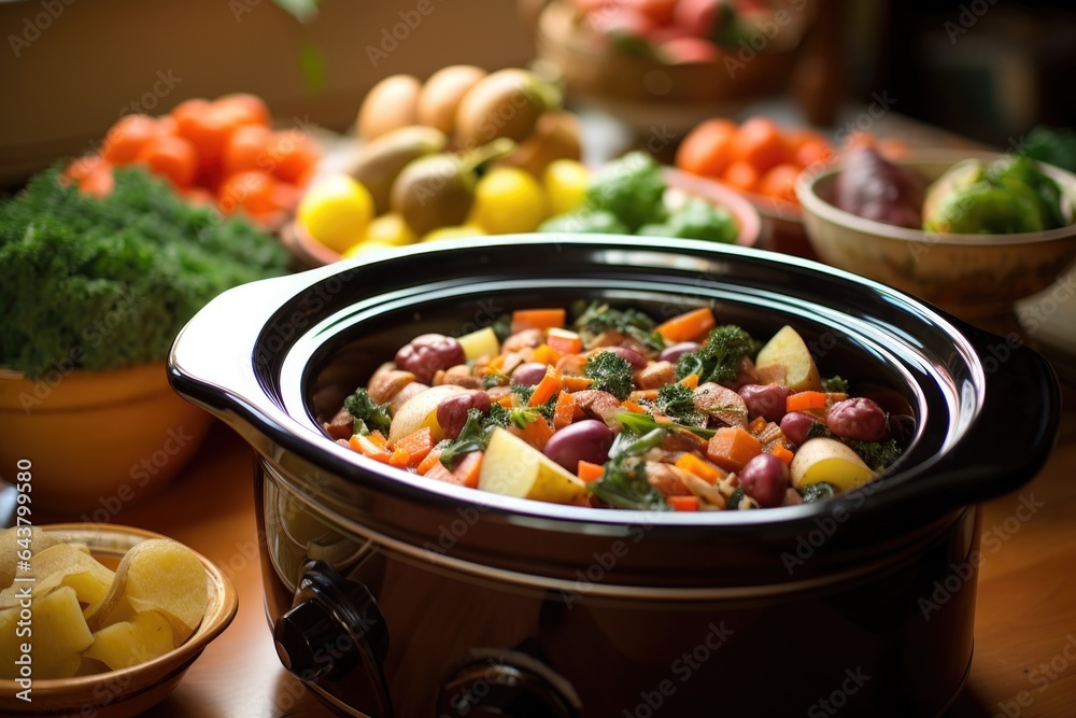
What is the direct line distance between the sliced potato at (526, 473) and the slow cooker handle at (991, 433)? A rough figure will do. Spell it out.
twenty centimetres

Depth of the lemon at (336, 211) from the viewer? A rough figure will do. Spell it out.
one hundred ten centimetres

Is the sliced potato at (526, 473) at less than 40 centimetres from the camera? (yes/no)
no

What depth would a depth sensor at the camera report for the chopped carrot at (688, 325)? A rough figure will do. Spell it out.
eighty-three centimetres

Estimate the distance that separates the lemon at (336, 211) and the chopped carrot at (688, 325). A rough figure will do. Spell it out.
thirty-six centimetres

